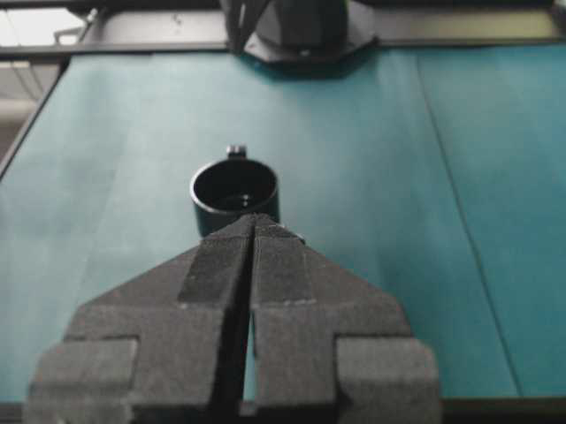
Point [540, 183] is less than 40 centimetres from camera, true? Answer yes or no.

no

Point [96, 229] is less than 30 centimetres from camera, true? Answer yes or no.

no

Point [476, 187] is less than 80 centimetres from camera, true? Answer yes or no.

yes

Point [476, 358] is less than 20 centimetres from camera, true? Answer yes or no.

no

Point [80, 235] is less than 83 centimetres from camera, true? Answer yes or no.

yes

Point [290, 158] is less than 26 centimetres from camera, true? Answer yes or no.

no

